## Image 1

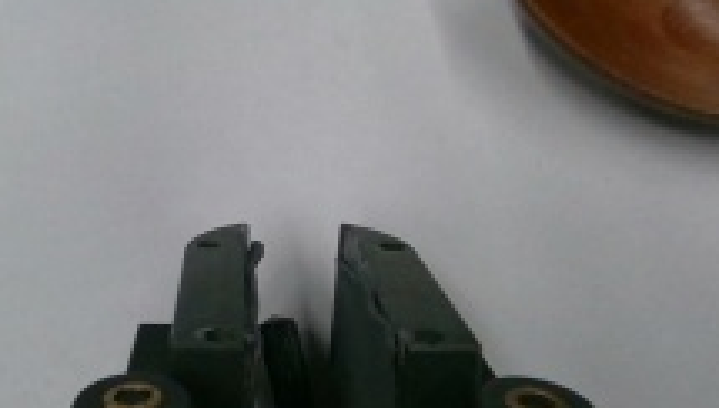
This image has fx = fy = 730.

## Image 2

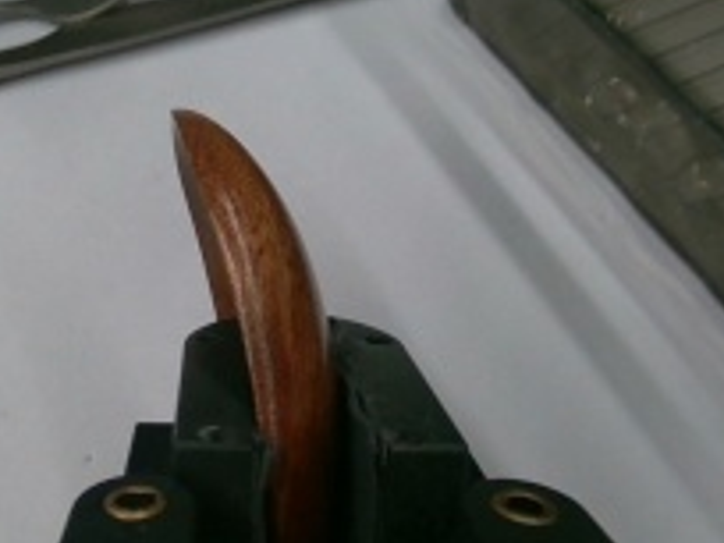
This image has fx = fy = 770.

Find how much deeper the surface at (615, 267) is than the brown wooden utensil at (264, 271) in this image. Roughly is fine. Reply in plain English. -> Just about 4 inches.
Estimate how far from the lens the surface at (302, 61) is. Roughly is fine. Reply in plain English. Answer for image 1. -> Roughly 5 inches.
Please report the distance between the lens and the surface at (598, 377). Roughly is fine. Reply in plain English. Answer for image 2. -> Roughly 7 inches from the viewpoint.
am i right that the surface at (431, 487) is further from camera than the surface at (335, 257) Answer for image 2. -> Nope.
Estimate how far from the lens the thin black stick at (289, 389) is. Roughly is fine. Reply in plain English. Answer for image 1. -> Its depth is about 4 inches.
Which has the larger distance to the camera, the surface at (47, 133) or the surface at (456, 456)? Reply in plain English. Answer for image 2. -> The surface at (47, 133) is further away.
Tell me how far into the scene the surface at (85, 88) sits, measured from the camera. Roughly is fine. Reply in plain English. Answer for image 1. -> Its depth is about 5 inches.
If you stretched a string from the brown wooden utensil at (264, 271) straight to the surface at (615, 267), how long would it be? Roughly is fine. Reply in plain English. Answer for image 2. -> My estimate is 5 inches.
